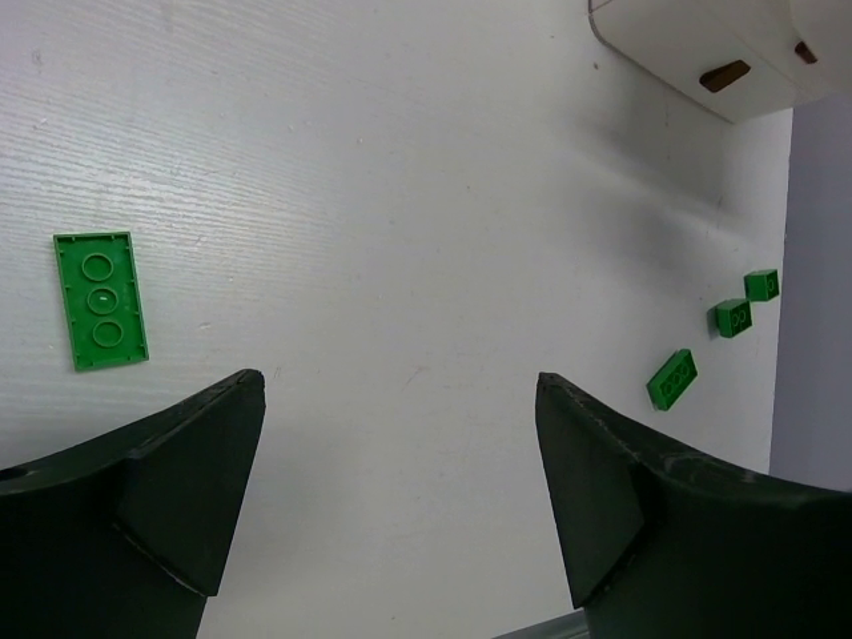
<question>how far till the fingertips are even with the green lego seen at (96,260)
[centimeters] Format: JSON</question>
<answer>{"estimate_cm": 9.9}</answer>
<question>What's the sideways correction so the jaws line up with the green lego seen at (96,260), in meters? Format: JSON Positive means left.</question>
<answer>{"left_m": 0.149}</answer>
